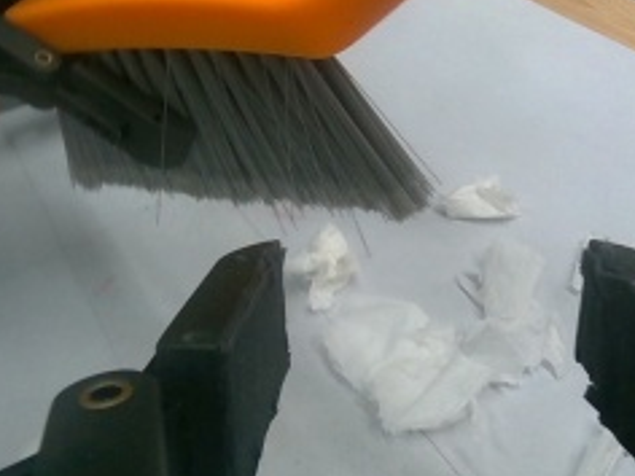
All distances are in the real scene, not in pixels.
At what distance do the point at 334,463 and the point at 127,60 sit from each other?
166 mm

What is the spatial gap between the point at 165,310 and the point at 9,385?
7.5cm

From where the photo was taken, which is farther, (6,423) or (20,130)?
(20,130)

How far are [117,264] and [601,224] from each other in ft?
0.852

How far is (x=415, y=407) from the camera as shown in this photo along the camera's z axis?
0.779 ft

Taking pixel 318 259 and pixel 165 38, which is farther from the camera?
pixel 318 259

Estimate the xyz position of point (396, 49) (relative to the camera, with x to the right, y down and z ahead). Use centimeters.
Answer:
(6.0, -14.0, 43.4)

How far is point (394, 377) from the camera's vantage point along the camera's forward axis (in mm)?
244

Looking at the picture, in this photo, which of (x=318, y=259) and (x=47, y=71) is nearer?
(x=47, y=71)

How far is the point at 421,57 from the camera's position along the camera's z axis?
0.422 m

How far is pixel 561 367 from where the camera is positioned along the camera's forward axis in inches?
9.59

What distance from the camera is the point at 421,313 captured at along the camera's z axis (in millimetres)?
271

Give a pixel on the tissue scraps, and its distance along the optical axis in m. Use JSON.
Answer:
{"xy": [404, 369], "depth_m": 0.245}

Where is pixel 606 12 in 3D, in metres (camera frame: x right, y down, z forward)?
(0.246, -0.192, 0.475)

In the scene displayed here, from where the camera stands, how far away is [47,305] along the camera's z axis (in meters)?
0.315

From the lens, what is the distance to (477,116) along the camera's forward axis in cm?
36.9

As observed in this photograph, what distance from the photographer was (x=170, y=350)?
71mm
